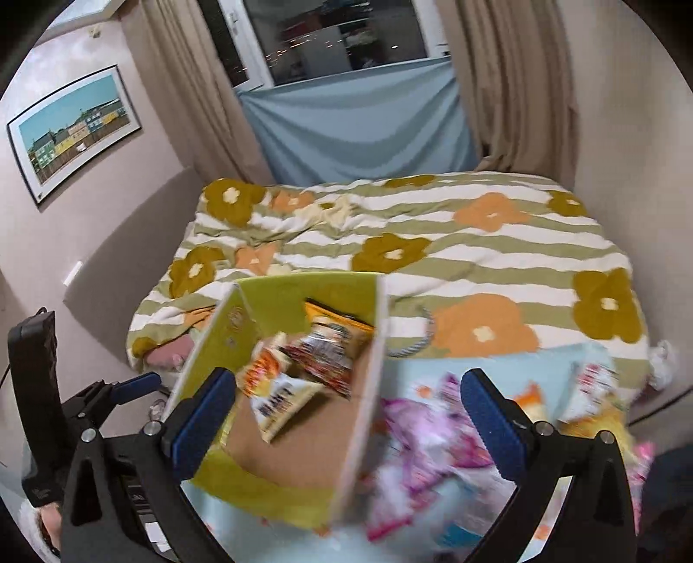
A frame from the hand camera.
Between the striped flower quilt seen at [433, 234] and the red-and-black snack bag seen at [328, 351], the distance is 0.641 m.
The surface at [202, 248] lies at roughly 1.028 m from the camera.
The orange-and-white snack bag seen at [272, 389] sits 0.321 m from the camera.
The striped flower quilt seen at [433, 234] is at a depth of 0.834 m.
The straight-line distance between the blue sheet seen at [359, 126] and the orange bag seen at [333, 313] is 1.250 m.
A straight line from the green cardboard box seen at [225, 338] to the orange-and-white snack bag seen at [272, 389] would be 0.128 m long.
In this image, the depth of the blue sheet seen at [359, 126] is roughly 1.216 m.
For the green cardboard box seen at [225, 338] versus the surface at [186, 389], closer to the camera is the surface at [186, 389].
